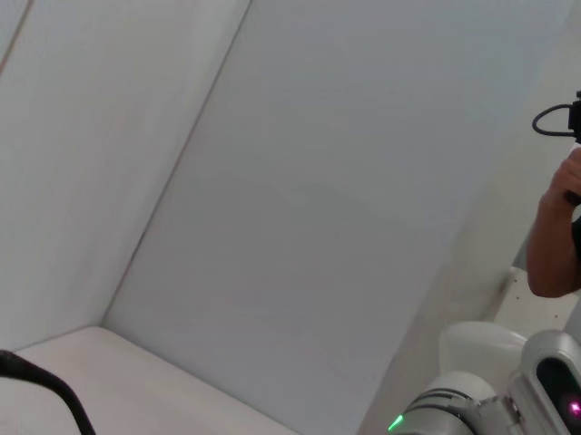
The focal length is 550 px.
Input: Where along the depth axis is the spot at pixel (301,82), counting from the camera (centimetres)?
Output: The camera is separated from the spot at pixel (301,82) by 70.8 centimetres.
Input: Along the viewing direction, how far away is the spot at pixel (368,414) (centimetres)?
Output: From where the picture was taken, the spot at pixel (368,414) is about 72.6 centimetres away.
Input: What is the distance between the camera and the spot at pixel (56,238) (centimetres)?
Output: Looking through the camera, the spot at pixel (56,238) is about 56.2 centimetres away.
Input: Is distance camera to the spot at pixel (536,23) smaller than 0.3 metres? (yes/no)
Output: No
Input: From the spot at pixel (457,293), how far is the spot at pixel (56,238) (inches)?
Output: Measured point to point, the spot at pixel (457,293) and the spot at pixel (56,238) are 47.1 inches apart.
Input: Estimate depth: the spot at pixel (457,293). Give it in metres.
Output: Relative to the camera, the spot at pixel (457,293) sits at a depth of 1.513 metres.
